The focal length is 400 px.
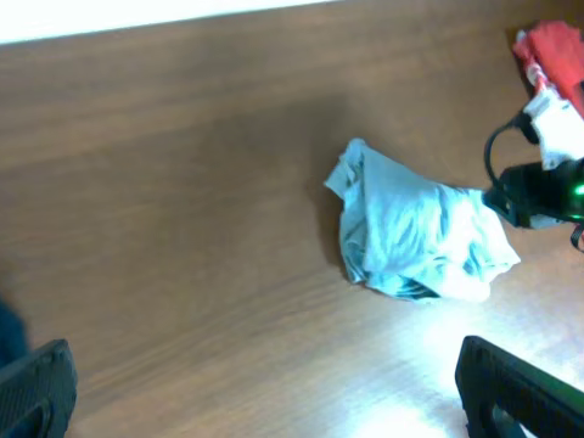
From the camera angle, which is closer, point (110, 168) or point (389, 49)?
point (110, 168)

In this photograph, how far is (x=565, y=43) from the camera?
2.349ft

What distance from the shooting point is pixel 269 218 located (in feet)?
1.642

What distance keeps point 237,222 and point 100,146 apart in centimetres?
18.3

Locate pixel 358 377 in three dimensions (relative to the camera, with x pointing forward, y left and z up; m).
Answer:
(0.497, -0.082, -0.198)

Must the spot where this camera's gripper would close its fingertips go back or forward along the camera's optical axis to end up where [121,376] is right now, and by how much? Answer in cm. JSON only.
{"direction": "forward", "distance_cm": 31.1}

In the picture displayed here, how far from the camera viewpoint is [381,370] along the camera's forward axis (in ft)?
1.671

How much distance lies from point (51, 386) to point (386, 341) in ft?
1.598

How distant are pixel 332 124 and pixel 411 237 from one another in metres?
0.190

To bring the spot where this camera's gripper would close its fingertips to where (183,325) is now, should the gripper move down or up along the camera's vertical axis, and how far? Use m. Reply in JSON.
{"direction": "down", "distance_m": 0.086}

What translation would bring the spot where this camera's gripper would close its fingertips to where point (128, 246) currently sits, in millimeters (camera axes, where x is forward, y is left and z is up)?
(340, 178, 3)

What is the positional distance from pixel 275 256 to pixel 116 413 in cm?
24.4

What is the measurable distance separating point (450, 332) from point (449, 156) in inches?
10.36

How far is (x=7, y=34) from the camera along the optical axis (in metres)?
0.426

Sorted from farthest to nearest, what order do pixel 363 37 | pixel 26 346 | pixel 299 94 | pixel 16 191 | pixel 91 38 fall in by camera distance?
pixel 363 37
pixel 299 94
pixel 91 38
pixel 16 191
pixel 26 346

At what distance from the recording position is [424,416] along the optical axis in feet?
1.693

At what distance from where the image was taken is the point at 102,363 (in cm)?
40.3

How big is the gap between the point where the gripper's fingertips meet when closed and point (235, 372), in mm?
384

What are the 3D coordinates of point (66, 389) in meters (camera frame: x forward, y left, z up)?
(0.088, 0.053, -0.040)

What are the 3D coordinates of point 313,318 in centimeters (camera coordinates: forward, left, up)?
(49.3, -2.6, -12.3)

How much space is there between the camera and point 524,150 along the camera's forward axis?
0.680m

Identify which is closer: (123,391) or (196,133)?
(123,391)

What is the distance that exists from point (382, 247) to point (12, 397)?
1.512ft

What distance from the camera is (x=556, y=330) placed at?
2.039ft

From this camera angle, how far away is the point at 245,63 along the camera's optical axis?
534 mm

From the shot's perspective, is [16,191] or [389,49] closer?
[16,191]

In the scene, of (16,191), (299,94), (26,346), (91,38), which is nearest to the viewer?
(26,346)
